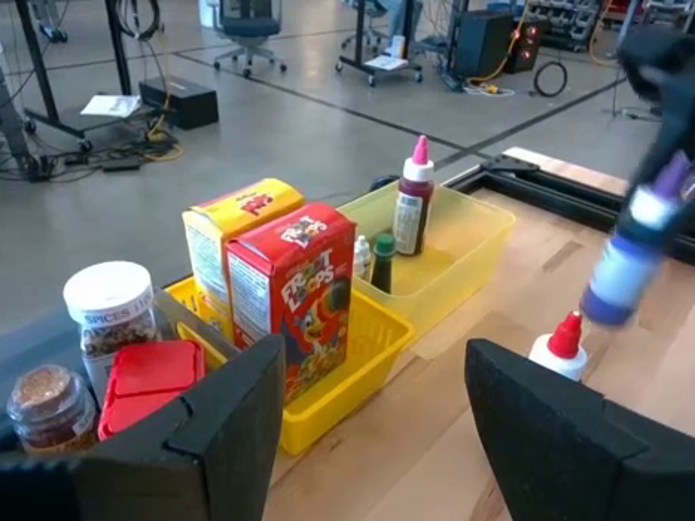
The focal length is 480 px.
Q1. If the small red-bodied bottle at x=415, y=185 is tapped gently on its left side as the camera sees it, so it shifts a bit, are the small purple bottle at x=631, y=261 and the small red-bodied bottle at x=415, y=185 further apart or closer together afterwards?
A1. closer together

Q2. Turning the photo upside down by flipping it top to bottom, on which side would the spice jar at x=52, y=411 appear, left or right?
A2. left

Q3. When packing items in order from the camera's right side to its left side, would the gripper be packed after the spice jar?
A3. no

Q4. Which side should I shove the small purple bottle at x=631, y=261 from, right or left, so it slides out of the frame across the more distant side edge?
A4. right

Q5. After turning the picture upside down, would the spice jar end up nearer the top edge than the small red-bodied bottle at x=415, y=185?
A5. yes

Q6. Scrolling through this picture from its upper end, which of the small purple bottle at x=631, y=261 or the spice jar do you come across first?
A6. the small purple bottle

